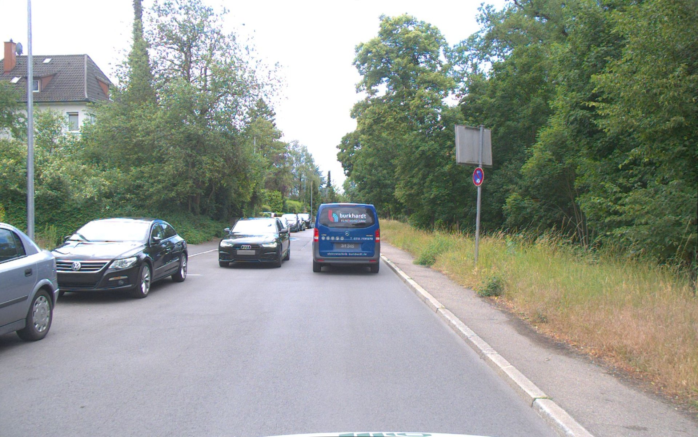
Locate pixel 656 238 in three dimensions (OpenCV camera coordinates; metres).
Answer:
(4.48, 0.33, 8.74)

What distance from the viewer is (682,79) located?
9691mm

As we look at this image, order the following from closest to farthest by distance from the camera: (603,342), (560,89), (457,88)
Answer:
(603,342) < (560,89) < (457,88)

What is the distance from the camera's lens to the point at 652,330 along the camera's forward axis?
6004 mm

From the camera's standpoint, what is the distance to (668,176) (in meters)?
9.42

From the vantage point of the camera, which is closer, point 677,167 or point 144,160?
point 677,167

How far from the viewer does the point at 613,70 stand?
367 inches

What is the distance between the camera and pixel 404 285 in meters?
13.5

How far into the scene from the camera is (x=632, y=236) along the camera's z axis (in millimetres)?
9287

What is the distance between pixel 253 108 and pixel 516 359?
30.8m

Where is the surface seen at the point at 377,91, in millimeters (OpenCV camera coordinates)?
(1508, -7696, 38319)

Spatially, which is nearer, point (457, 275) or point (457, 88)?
point (457, 275)

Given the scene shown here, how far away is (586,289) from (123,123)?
101ft

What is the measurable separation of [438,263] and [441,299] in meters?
6.05

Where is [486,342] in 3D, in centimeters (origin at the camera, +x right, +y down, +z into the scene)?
(156, 144, 696)

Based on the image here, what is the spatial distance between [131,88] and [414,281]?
2433cm

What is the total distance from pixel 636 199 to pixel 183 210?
2644cm

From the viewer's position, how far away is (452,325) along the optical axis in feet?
27.8

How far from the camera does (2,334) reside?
626 cm

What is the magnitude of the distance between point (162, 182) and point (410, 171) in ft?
56.4

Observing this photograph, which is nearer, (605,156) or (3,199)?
(605,156)

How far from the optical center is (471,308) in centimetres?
956

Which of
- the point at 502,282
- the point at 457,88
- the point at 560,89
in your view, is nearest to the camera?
the point at 502,282
